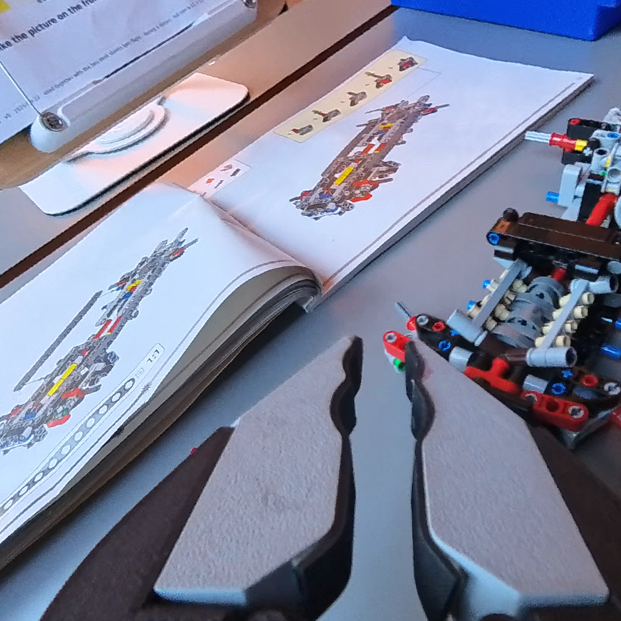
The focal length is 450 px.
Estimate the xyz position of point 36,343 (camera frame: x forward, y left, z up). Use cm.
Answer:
(31.1, 16.5, -2.7)

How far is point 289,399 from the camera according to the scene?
4.06 inches

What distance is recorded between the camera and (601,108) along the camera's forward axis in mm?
299

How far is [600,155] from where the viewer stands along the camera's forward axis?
229mm

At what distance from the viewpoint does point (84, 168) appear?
49.5cm

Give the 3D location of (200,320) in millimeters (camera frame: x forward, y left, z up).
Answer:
(225, 49, -9)

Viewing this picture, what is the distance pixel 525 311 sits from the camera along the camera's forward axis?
16.7 cm

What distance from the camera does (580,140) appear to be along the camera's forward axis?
25.1 cm

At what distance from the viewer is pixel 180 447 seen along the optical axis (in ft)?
0.736

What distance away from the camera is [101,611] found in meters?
0.061

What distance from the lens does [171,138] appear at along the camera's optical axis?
0.481 meters
